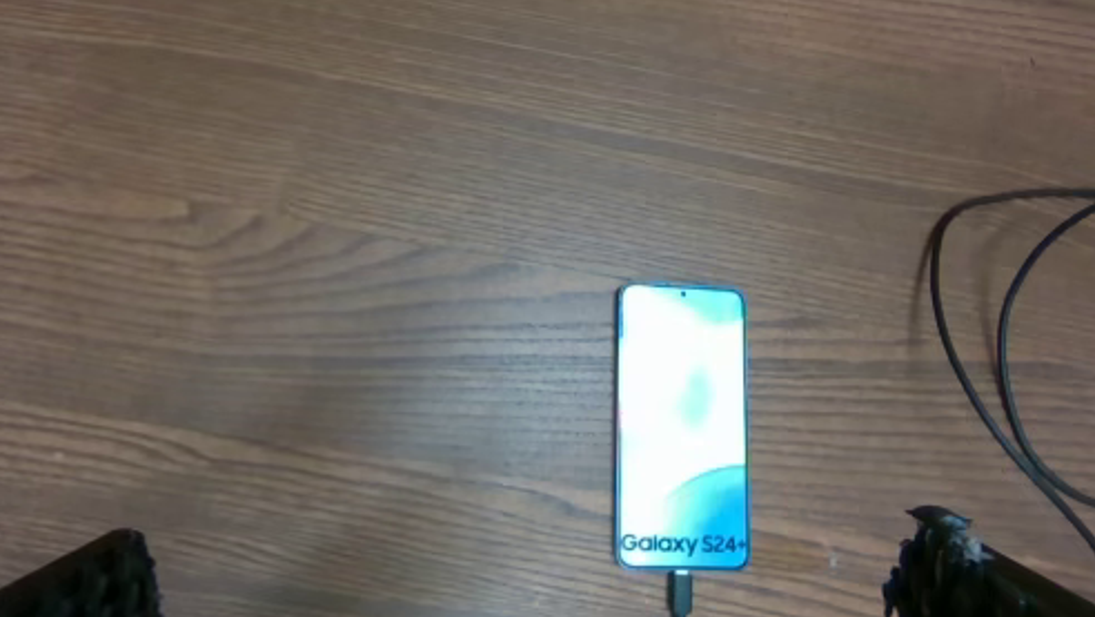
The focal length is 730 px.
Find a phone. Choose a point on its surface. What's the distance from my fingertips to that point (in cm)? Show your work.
Where the fingertips would meet: at (497, 569), depth: about 9.5 cm
Phone: at (684, 477), depth: about 39.9 cm
Ahead = object depth - fingertip depth = 39.9 - 9.5 = 30.4 cm
Right of the fingertips: about 10.0 cm
Down from the fingertips: about 5.7 cm
Distance = sqrt(ahead^2 + right^2 + down^2) = sqrt(30.4^2 + 10.0^2 + 5.7^2) = 32.5 cm
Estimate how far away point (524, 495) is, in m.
0.394
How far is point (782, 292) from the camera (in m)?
0.433
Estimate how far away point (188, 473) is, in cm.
37.4
